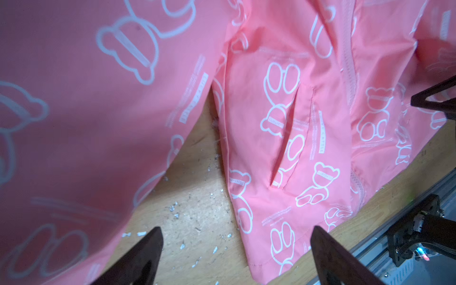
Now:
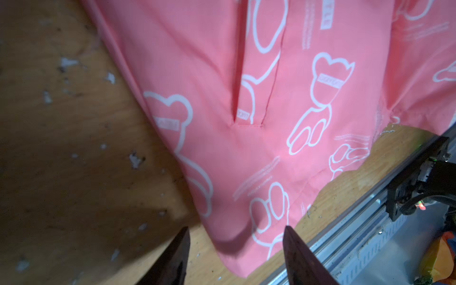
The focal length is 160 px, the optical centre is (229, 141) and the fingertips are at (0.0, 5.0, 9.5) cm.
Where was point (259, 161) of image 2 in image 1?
[278, 206]
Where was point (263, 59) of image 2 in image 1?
[290, 162]
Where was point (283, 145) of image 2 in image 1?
[293, 200]
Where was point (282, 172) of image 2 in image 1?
[291, 217]
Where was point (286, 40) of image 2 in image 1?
[301, 155]
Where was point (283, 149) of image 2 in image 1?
[293, 202]
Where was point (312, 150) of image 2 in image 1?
[313, 207]
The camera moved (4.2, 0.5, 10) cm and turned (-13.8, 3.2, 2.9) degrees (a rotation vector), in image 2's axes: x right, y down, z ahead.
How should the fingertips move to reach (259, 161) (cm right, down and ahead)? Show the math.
In image 1: (278, 206)
Lens distortion: small
With the camera's turn undone = (278, 206) rotated by (13.8, -3.2, -2.9) degrees = (268, 162)
Disparity in x = 268 − 259 = 9 px, too small to triangulate
Depth by eye ≈ 9.7 cm
Right of the camera = (x − centre x) × depth ÷ focal length = (259 − 229) × 9.7 ÷ 160 = 1.8 cm
Down from the camera = (y − centre y) × depth ÷ focal length = (161 − 141) × 9.7 ÷ 160 = 1.2 cm
From the fingertips = (right, down, depth) − fingertips = (1.8, 1.2, 9.7) − (0.0, 5.0, 9.5) = (1.8, -3.8, 0.2) cm
Between the fingers? no
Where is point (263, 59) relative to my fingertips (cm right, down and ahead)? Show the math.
In image 1: (290, 162)
Lens distortion: small, but non-square pixels can throw off triangulation
Depth by eye ≈ 7.8 cm
Right of the camera ≈ 1.6 cm
Down from the camera ≈ -3.8 cm
From the fingertips = (right, down, depth) − fingertips = (1.6, -3.8, 7.8) − (0.0, 5.0, 9.5) = (1.6, -8.8, -1.7) cm
Between the fingers? no
